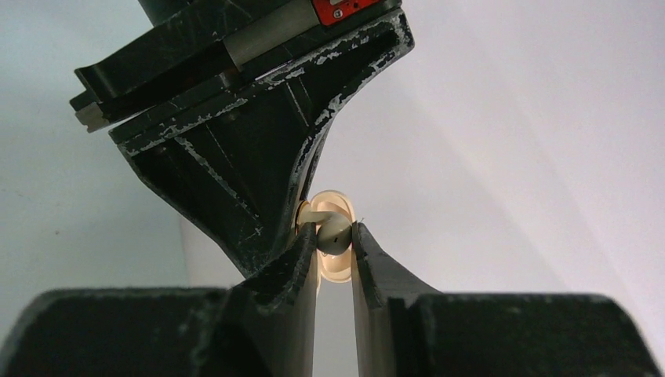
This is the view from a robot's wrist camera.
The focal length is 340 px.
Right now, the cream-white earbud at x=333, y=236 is 0.7 centimetres from the gripper tips.
